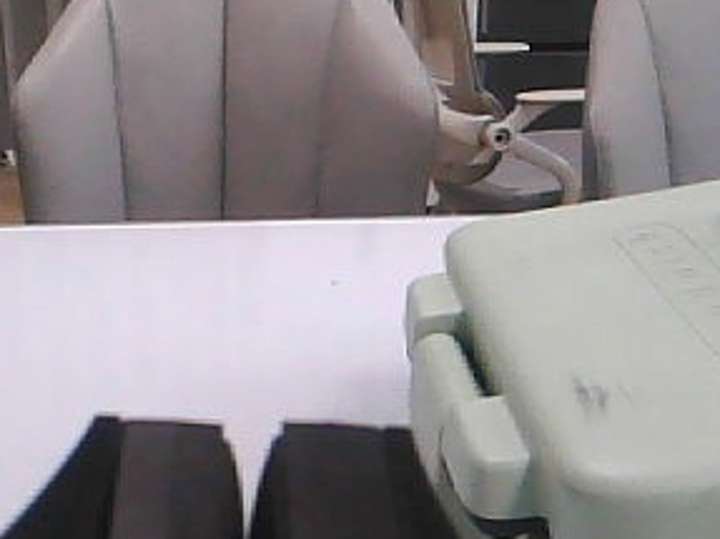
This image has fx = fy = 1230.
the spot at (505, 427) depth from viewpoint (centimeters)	42.3
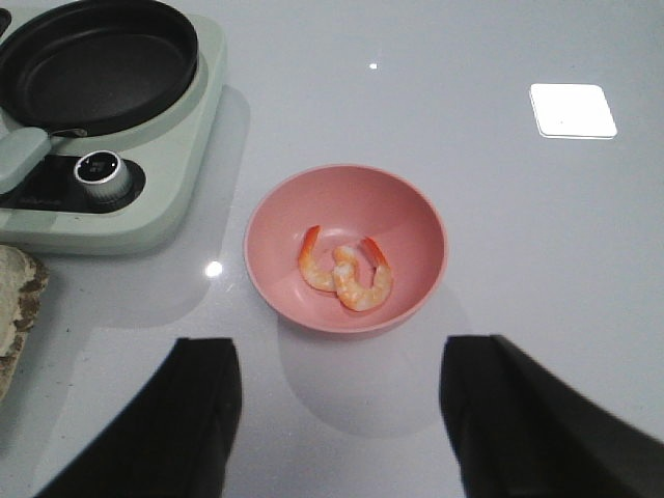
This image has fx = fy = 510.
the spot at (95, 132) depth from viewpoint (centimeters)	38.7
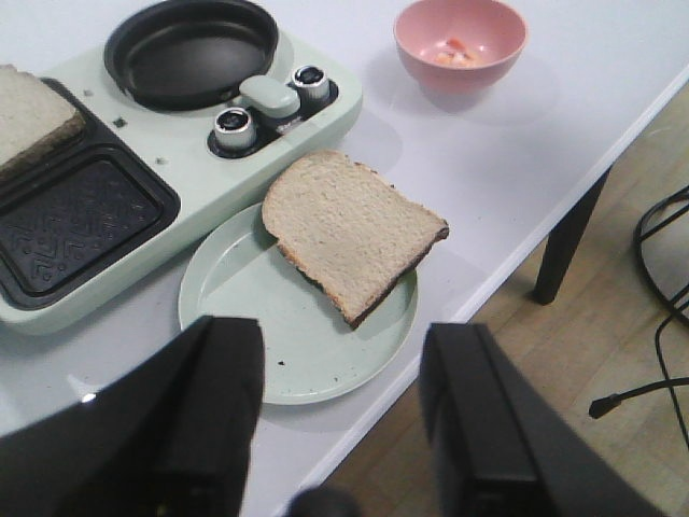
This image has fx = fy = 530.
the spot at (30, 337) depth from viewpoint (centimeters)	41.4
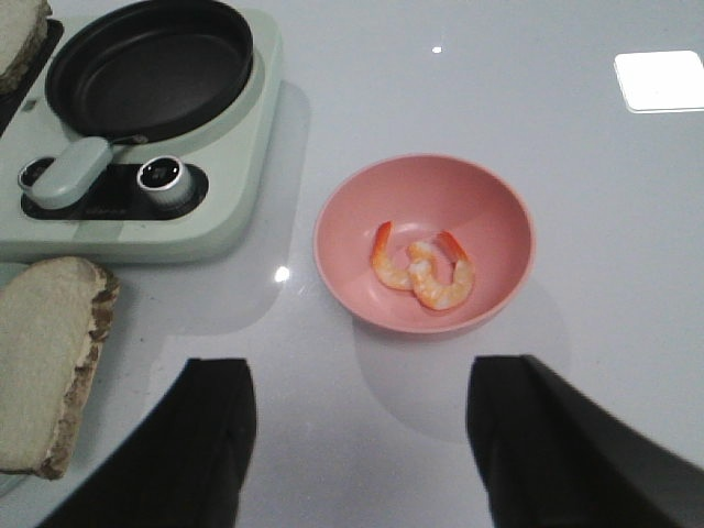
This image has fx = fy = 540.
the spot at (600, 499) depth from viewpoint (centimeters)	7.5
